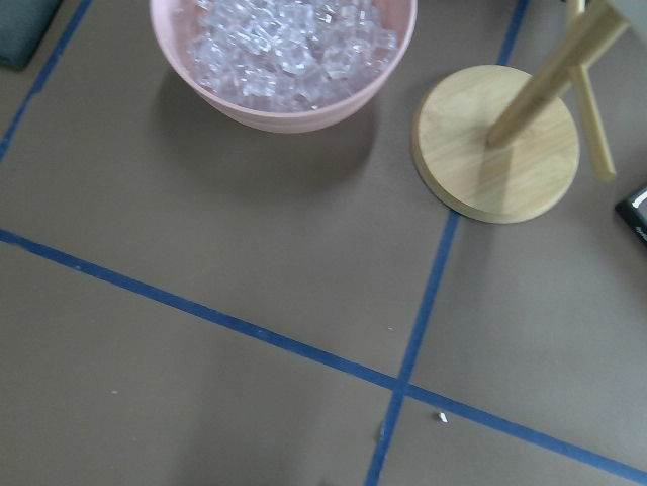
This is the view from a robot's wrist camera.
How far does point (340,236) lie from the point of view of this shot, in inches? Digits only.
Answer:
16.0
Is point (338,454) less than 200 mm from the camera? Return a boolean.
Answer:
false
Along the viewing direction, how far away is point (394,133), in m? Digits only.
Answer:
0.430
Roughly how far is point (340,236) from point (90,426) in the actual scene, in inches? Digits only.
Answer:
9.9
